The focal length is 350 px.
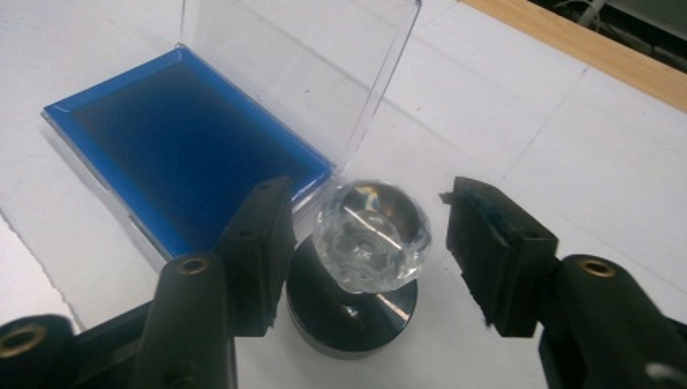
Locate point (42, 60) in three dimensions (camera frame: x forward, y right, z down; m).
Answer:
(0.223, -0.191, -0.085)

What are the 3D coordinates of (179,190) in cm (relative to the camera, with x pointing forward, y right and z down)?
(16.4, -7.7, -0.2)

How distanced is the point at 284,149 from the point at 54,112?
12.1 centimetres

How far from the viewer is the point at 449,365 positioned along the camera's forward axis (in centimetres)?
14.7

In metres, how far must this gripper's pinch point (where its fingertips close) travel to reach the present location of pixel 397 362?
0.073

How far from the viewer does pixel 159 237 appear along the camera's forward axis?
151 millimetres

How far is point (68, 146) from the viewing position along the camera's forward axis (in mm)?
189

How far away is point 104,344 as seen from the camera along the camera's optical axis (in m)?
0.061

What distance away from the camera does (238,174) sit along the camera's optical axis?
17.3 cm

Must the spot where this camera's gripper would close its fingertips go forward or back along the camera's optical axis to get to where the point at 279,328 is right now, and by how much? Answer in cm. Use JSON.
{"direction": "forward", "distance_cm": 3.7}

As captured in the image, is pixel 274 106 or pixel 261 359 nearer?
pixel 261 359

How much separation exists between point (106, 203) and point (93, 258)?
0.096ft

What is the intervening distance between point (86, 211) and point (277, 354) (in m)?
0.116

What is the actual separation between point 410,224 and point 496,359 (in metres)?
0.093

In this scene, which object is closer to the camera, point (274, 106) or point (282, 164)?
point (282, 164)

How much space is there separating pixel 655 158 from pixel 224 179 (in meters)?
0.265

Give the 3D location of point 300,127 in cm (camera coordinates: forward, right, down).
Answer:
(21.1, -2.5, -4.0)

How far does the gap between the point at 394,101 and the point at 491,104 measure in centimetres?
6.8

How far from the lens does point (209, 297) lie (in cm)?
6.1

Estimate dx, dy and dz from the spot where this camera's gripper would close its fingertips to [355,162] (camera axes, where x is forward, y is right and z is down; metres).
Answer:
(0.089, -0.002, -0.024)

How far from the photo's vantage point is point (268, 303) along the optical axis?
78mm

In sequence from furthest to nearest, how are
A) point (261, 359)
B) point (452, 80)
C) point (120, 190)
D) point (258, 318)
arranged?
point (452, 80) → point (120, 190) → point (261, 359) → point (258, 318)

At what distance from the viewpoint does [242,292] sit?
0.245 ft

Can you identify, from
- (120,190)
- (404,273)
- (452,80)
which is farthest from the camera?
(452,80)

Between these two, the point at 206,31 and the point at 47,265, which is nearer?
the point at 47,265

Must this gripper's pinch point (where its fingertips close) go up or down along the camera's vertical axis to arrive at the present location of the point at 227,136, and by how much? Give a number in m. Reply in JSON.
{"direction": "up", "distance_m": 0.037}

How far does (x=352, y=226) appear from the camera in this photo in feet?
0.333
